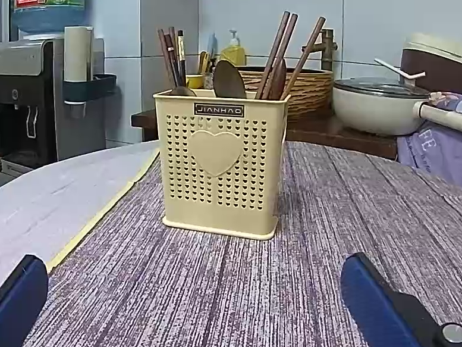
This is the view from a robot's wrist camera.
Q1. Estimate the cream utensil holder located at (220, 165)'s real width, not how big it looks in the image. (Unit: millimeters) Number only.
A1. 132

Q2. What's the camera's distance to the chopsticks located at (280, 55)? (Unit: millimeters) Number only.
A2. 408

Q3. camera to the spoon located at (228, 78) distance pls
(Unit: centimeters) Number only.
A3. 41.8

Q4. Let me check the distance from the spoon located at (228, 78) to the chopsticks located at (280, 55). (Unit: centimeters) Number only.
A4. 6.8

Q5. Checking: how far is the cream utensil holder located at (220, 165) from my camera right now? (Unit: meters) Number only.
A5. 0.387

